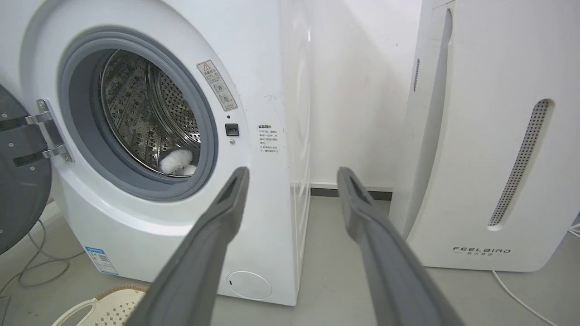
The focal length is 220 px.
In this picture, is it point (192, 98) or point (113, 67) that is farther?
point (113, 67)

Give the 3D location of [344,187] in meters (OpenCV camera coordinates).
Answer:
(0.026, 0.011, 0.101)

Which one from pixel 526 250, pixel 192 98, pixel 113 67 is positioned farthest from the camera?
pixel 526 250

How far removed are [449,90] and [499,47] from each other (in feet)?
0.33

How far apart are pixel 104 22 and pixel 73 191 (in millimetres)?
402

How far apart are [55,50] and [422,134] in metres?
0.77

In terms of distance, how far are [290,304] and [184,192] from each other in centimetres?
38.3

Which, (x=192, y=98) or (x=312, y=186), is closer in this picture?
(x=192, y=98)

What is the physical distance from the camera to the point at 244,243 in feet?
1.56

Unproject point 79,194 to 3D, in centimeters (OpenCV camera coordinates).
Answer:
(-49.1, 7.8, 50.9)

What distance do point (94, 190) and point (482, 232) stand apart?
3.198 feet

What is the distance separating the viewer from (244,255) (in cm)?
49.4

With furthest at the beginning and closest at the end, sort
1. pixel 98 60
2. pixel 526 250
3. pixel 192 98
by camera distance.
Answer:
pixel 526 250 → pixel 98 60 → pixel 192 98

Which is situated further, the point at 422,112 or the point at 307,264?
the point at 307,264

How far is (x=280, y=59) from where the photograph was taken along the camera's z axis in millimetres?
302

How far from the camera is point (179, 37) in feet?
1.08

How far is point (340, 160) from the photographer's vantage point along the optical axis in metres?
0.92

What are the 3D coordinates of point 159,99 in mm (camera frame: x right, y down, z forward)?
(-369, -179, 633)

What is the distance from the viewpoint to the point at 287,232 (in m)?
0.44

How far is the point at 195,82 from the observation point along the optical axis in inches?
14.17

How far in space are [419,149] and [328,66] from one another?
0.42m

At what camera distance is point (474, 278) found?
0.62m

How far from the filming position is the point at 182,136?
2.180 ft
